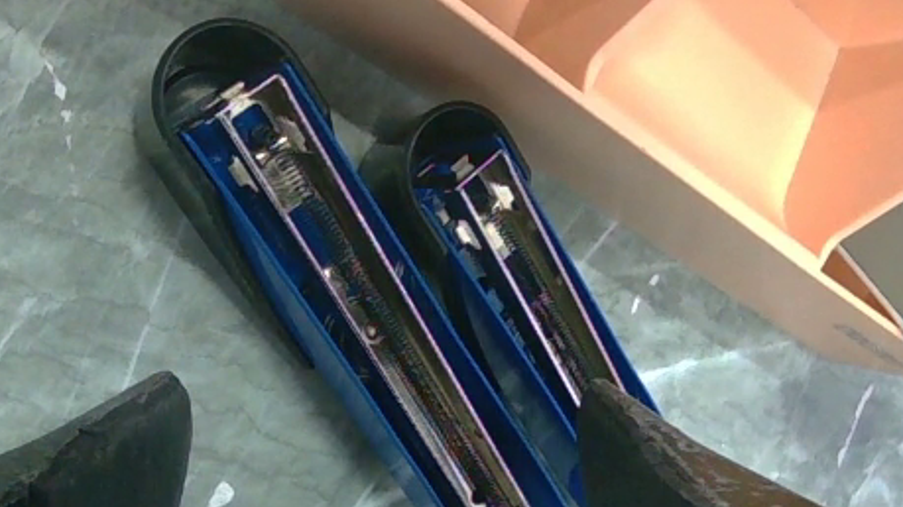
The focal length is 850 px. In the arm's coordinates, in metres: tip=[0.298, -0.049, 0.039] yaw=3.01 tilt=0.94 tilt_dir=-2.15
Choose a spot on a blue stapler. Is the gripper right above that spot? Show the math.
Blue stapler: at (262, 181)
Where the gripper would land: (353, 386)
Error right in the image ≈ -0.019 m
Error up in the image ≈ 0.037 m
Image right, in the arm's axes = (cos(yaw), sin(yaw)) = (cos(3.01), sin(3.01)) = (-0.991, 0.131)
Image up, in the arm's axes = (-sin(yaw), cos(yaw)) = (-0.131, -0.991)
Move = error right · image right + error up · image up = -0.019 · (-0.991, 0.131) + 0.037 · (-0.131, -0.991) = (0.014, -0.039) m
New position = tip + move = (0.298, -0.049) + (0.014, -0.039) = (0.312, -0.088) m
Distance to move = √(0.014² + (-0.039)²) = 0.041 m
Lined up (within 0.02 m)? 0.041 ≥ 0.02, so no
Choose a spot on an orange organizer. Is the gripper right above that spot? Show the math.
Orange organizer: at (783, 16)
Where the gripper would land: (353, 386)
Error right in the image ≈ 0.109 m
Error up in the image ≈ 0.080 m
Image right, in the arm's axes = (cos(yaw), sin(yaw)) = (cos(3.01), sin(3.01)) = (-0.991, 0.131)
Image up, in the arm's axes = (-sin(yaw), cos(yaw)) = (-0.131, -0.991)
Move = error right · image right + error up · image up = 0.109 · (-0.991, 0.131) + 0.080 · (-0.131, -0.991) = (-0.118, -0.065) m
New position = tip + move = (0.298, -0.049) + (-0.118, -0.065) = (0.180, -0.114) m
Distance to move = √((-0.118)² + (-0.065)²) = 0.135 m
Lined up (within 0.02 m)? 0.135 ≥ 0.02, so no
